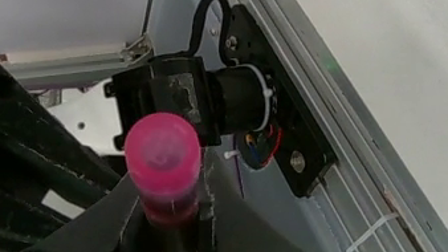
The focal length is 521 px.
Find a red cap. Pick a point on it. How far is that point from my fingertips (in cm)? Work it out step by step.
Where the fingertips would meet: pixel (182, 158), depth ≈ 14.9 cm
Red cap: pixel (165, 151), depth ≈ 8.2 cm
Ahead = object depth − fingertip depth = 8.2 − 14.9 = -6.7 cm
Right of the fingertips ≈ 0.0 cm
Down from the fingertips ≈ -0.8 cm
Distance = √(ahead² + right² + down²) = √((-6.7)² + 0.0² + (-0.8)²) = 6.7 cm
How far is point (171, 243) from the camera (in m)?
0.107
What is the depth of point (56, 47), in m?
0.791
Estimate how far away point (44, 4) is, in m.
0.723
